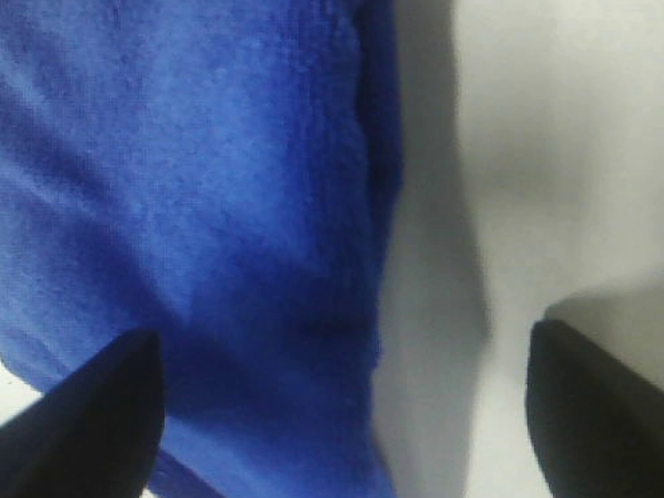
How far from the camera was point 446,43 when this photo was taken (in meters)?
0.106

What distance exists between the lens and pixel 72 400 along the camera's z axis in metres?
0.093

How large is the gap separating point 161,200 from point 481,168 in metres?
0.058

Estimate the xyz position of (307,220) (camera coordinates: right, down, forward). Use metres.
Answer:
(-0.004, -0.004, 0.103)

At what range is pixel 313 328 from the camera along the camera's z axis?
0.113 metres

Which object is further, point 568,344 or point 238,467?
point 238,467

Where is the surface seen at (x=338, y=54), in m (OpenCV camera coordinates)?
(0.001, -0.027, 0.093)

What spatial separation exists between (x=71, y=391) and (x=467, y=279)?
2.74 inches

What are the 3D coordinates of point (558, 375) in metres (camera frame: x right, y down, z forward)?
(0.036, 0.020, 0.108)

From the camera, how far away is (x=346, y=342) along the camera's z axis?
0.373ft

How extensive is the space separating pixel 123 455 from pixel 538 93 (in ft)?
0.271

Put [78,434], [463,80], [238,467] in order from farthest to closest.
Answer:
[238,467] > [463,80] > [78,434]

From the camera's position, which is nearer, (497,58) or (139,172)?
(497,58)

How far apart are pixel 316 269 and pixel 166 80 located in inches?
1.60

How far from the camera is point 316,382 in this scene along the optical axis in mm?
116

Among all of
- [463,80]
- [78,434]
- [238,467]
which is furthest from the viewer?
[238,467]

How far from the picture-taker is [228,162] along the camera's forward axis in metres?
0.109

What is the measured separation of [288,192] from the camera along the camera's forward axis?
0.103 meters

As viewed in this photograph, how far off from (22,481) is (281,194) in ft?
0.166

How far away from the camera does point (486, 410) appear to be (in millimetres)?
138

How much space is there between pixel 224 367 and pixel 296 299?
24mm

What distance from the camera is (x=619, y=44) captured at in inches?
3.62

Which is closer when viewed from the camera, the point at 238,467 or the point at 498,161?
the point at 498,161
